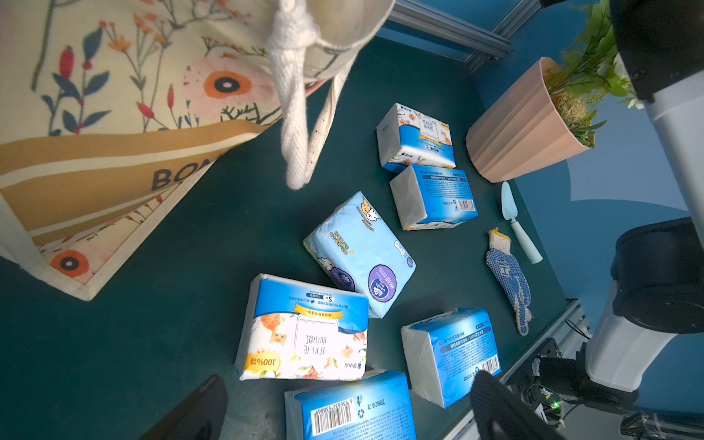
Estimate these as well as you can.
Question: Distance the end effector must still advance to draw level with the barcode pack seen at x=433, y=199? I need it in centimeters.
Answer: 30.8

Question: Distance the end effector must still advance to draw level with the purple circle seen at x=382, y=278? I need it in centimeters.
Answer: 19.5

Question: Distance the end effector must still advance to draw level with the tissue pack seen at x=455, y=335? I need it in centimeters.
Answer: 17.9

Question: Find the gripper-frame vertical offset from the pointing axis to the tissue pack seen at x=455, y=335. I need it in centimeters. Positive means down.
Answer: 18.2

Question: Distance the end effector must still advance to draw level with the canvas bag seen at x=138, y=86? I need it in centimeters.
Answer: 6.8

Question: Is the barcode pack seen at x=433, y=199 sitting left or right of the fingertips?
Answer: right

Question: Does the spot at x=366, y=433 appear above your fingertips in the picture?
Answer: no

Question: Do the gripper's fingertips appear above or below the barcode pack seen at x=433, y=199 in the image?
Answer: below

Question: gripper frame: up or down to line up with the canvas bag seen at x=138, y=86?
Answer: up

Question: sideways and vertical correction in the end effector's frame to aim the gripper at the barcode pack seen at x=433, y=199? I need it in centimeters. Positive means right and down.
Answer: (13.6, 4.5)

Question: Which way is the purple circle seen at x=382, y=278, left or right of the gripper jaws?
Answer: right

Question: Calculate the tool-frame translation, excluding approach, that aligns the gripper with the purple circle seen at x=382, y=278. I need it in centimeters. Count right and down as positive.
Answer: (4.4, 10.6)

